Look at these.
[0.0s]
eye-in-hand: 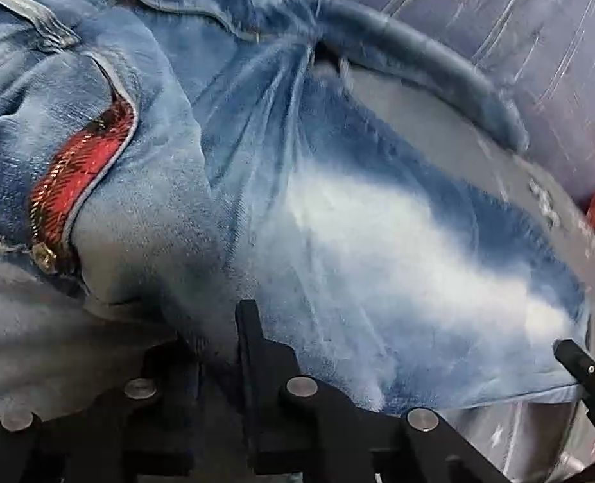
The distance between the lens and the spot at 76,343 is 151 millimeters.
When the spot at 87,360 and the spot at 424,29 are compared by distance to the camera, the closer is the spot at 87,360.
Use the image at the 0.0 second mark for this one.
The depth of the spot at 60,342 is 147 millimeters.
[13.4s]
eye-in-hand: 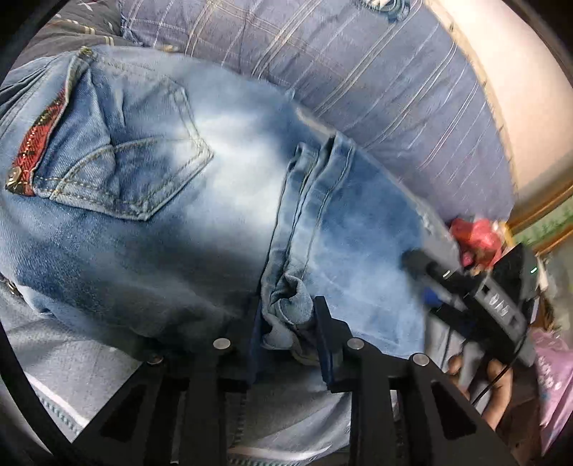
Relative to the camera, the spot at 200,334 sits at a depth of 92 millimeters.
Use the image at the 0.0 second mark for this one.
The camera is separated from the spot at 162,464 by 62 millimeters.
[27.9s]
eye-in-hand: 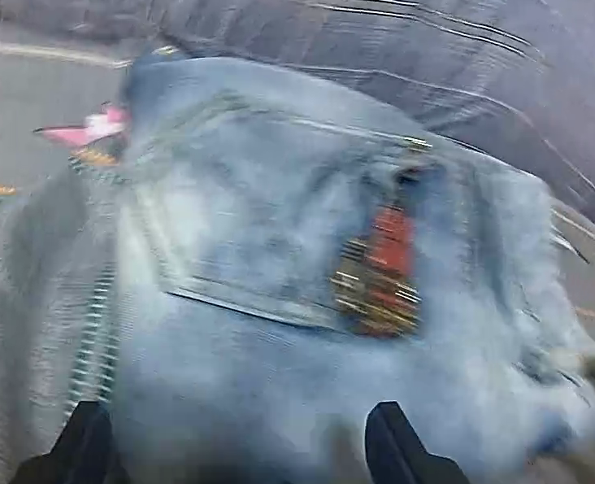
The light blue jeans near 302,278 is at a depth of 174 millimeters.
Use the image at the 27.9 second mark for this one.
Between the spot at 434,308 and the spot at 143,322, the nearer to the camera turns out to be the spot at 143,322.
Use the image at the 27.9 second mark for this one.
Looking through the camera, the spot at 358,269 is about 180 millimeters away.
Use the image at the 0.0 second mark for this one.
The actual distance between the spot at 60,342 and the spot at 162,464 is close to 117 millimeters.
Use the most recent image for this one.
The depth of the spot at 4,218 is 181 millimeters.
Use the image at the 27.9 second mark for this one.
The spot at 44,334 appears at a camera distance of 164 millimeters.
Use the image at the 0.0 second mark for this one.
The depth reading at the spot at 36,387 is 133 millimeters.
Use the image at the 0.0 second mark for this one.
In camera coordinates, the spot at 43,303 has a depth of 149 millimeters.
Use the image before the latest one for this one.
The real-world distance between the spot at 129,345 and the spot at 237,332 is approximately 56 millimeters.
